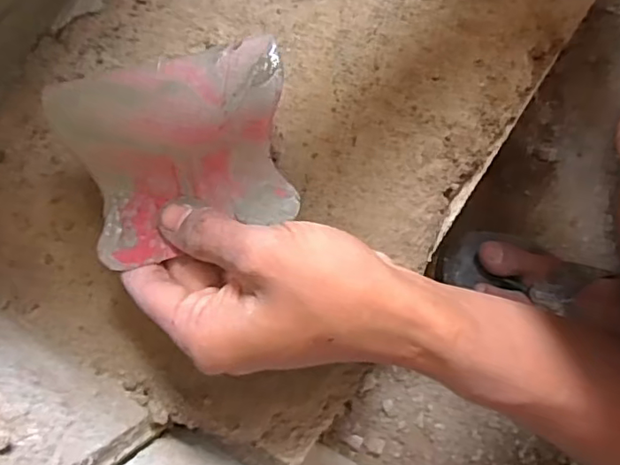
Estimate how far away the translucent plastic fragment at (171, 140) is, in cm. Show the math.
Endpoints: (52, 131), (283, 69)
Physical size ≈ 12.4 cm
Size in the image = √((283 - 52)² + (131 - 69)²) = 239 px
Focal length ≈ 570 px
Distance = focal length · physical size / size in the image = 570 · 12.4 / 239 = 29.6 cm
